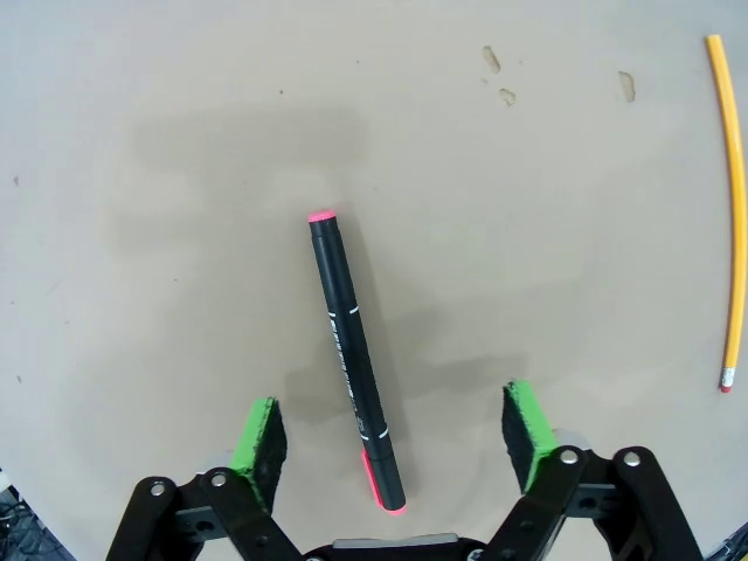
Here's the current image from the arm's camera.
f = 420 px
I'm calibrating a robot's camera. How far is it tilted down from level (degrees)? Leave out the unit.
73

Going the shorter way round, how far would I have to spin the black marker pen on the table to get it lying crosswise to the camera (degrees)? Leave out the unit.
78

